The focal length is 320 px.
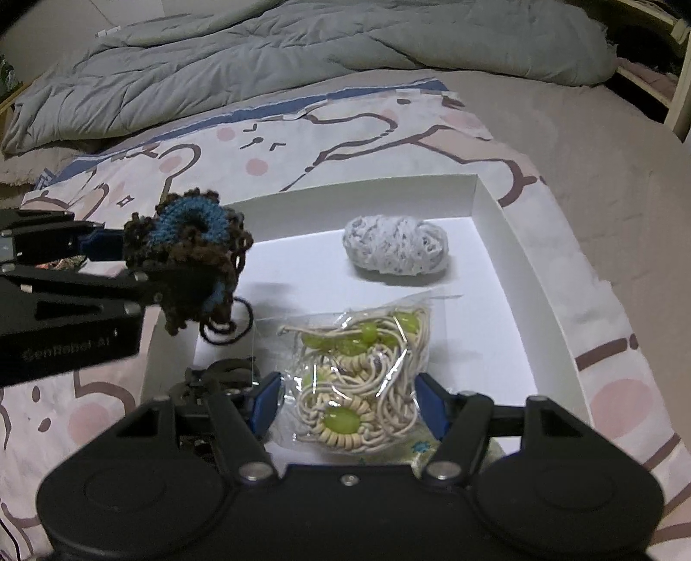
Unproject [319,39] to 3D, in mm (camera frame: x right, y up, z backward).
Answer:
(-73, 578, -538)

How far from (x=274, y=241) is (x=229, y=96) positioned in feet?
1.680

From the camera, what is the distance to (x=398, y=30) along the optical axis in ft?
1.741

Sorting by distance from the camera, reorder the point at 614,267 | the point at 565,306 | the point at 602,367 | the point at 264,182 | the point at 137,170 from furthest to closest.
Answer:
the point at 137,170, the point at 264,182, the point at 614,267, the point at 565,306, the point at 602,367

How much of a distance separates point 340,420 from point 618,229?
0.415 meters

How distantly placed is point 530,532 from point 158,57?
3.326 feet

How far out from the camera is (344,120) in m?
0.428

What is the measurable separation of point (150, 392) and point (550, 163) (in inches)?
21.35

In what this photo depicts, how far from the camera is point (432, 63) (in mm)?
581

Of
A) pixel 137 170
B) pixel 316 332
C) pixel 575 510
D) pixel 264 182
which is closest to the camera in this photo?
pixel 575 510

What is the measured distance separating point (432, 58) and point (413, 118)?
0.338 metres

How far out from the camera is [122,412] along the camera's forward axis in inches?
8.26

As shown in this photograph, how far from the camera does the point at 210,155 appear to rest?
416 mm

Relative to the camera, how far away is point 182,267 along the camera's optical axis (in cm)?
14.6

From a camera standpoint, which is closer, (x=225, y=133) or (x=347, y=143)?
(x=347, y=143)

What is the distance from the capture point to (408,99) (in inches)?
17.38

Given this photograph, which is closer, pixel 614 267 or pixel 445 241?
pixel 445 241

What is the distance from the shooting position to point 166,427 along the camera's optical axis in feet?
0.214

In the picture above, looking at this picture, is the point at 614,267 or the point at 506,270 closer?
the point at 506,270

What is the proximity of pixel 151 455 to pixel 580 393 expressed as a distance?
196 mm

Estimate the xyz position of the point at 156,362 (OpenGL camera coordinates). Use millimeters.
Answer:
(-139, -44, -193)

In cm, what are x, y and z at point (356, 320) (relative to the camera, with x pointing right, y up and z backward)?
(0.2, -0.9, -14.9)

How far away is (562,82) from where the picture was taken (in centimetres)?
56.5
